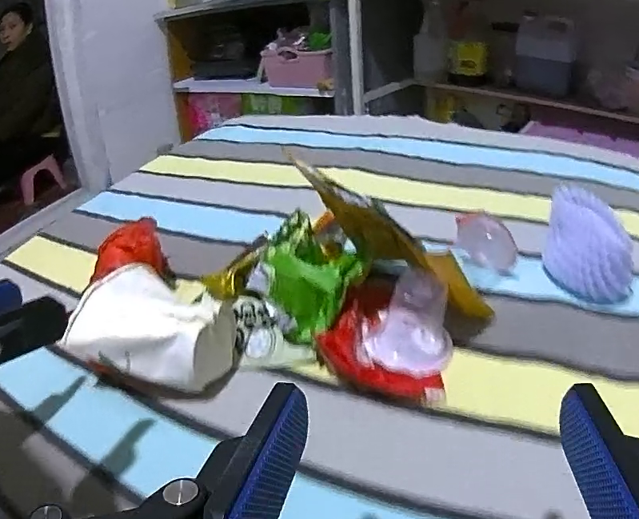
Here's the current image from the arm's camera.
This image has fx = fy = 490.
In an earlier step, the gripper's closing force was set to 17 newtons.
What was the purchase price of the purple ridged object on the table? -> The photo cannot show that.
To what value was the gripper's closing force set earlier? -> The gripper's closing force was set to 17 newtons.
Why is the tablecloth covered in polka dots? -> It is striped, not polka-dotted.
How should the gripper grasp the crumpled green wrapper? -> Gently, pinching it from both sides.
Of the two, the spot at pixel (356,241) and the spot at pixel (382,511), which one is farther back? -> spot at pixel (356,241)
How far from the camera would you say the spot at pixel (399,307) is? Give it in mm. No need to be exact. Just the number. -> 248
